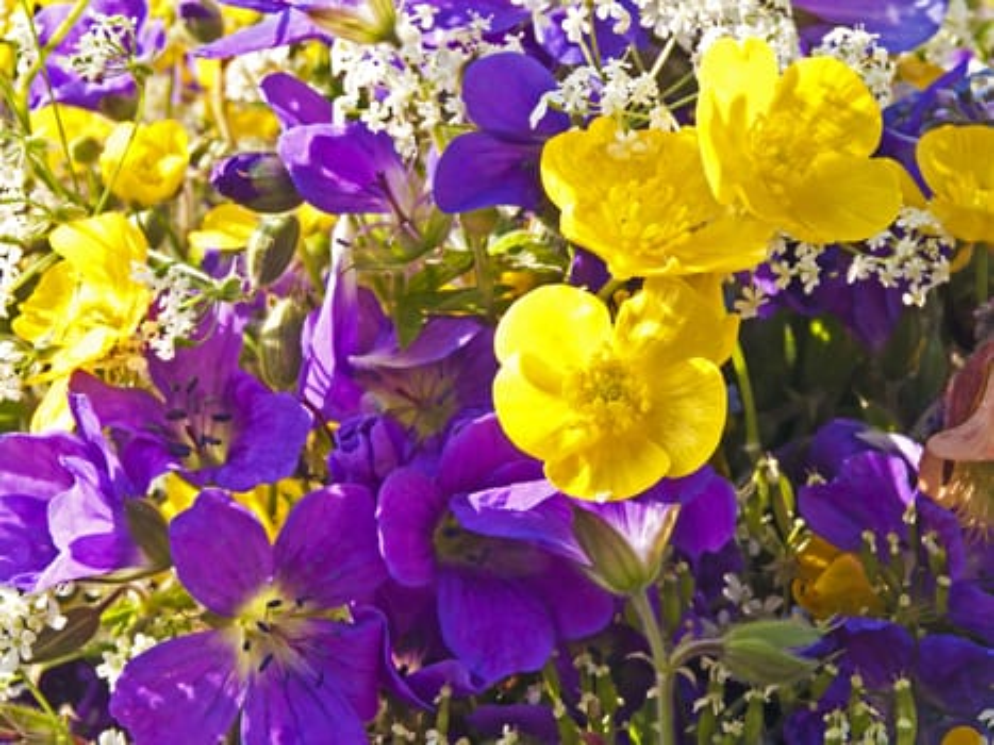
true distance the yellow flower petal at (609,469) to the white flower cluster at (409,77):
0.047 metres.
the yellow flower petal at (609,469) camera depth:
0.325 metres.
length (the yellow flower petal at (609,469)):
0.013 metres.
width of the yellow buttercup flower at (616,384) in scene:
0.025 metres.
